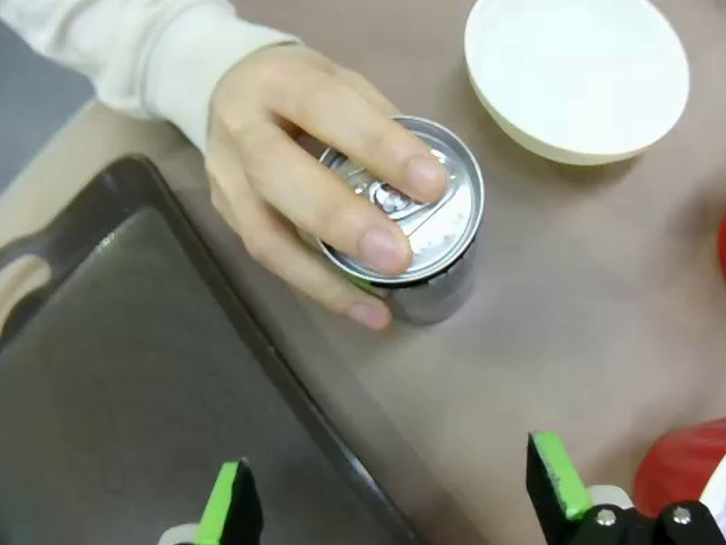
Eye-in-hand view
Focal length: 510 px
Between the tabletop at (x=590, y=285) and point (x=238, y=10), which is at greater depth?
point (x=238, y=10)

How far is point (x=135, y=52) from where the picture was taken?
0.220m

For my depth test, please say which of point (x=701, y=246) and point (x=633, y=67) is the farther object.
point (x=701, y=246)

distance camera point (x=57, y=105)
1.242m

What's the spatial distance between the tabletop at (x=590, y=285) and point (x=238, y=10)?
0.264m

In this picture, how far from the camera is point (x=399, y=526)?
0.211m

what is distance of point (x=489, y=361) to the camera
0.234m

